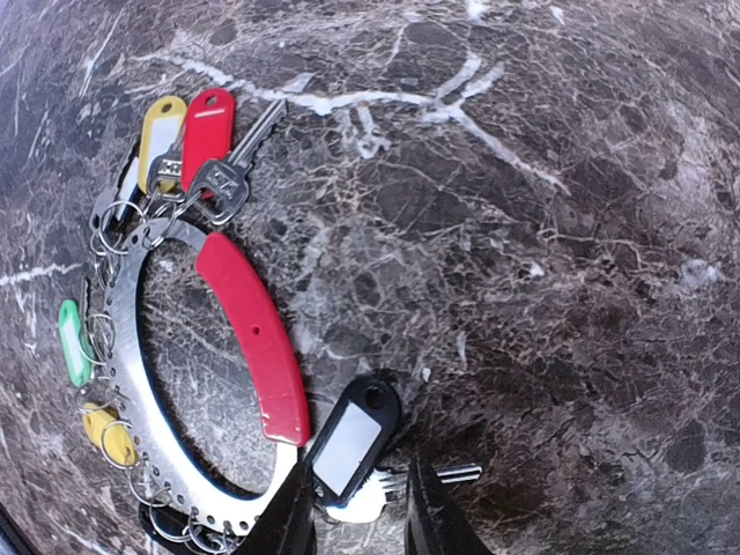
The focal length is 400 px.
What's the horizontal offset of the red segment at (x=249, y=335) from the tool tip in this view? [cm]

The lateral offset of the red segment at (x=249, y=335) from the gripper fingertips is 3.8 cm left.

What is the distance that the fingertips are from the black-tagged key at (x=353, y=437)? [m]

Measured from the fingertips, the black-tagged key at (x=353, y=437) is 0.022 m away.

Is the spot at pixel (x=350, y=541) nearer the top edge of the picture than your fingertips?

No.

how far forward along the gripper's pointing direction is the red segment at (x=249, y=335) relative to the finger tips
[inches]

Only counting the approach direction, the red segment at (x=249, y=335) is forward of the fingertip plane by 1.8 in.

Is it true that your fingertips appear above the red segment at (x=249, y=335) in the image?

No.

